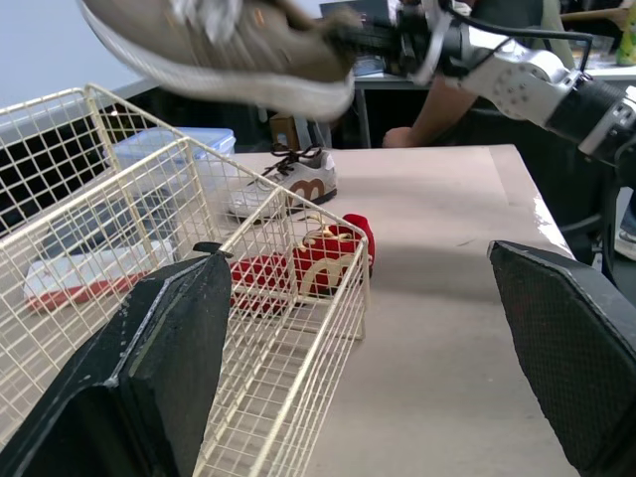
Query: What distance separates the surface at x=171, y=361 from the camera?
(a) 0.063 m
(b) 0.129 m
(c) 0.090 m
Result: (a)
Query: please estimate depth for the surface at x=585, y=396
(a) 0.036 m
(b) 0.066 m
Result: (b)
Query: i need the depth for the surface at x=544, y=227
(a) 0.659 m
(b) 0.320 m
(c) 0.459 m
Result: (c)
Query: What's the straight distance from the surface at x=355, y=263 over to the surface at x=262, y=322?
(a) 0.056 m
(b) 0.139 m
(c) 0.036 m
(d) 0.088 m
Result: (b)
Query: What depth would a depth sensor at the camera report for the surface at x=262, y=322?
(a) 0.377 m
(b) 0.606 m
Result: (a)
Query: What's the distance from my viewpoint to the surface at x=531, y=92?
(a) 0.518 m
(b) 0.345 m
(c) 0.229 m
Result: (b)
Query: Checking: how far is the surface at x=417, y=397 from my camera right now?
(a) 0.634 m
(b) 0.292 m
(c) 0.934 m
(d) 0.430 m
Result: (b)
